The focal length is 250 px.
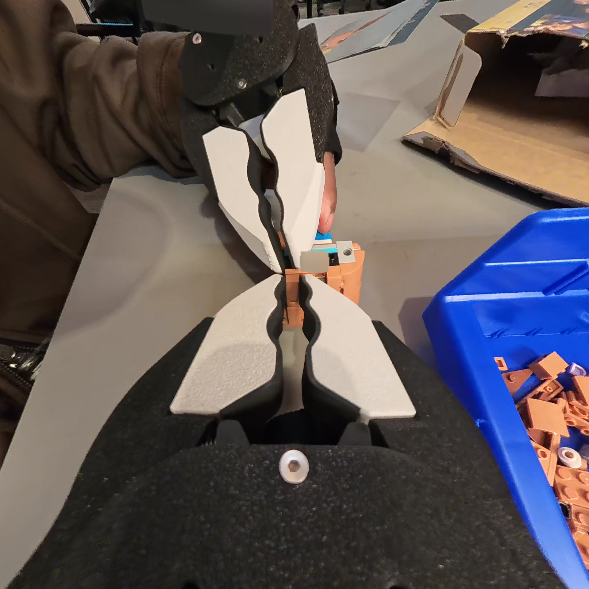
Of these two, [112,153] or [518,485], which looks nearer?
[518,485]

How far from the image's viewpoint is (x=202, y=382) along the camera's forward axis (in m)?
0.070

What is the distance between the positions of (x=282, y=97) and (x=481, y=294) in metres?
0.151

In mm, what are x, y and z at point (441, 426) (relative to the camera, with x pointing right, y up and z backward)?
(37, -33, -62)

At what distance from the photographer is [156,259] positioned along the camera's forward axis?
226 mm

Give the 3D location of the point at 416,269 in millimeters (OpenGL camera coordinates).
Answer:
(101, 21, -205)

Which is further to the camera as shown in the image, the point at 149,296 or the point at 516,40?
the point at 516,40

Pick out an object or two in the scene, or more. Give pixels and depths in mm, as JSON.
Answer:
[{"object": "torn cardboard box", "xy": [510, 127], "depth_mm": 291}, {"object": "brown sleeve", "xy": [79, 111], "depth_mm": 248}]

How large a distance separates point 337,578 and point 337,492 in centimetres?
1.1

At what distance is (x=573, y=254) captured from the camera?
10.8cm

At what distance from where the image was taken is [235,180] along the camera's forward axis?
0.142m

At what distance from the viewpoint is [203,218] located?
0.821ft

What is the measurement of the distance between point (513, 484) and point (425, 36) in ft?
2.195

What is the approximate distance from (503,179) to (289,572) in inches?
12.67

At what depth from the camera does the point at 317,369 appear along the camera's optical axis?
75 mm

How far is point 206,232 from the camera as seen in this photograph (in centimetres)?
24.0

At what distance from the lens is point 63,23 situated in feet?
0.771

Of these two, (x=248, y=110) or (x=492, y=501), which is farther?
(x=248, y=110)
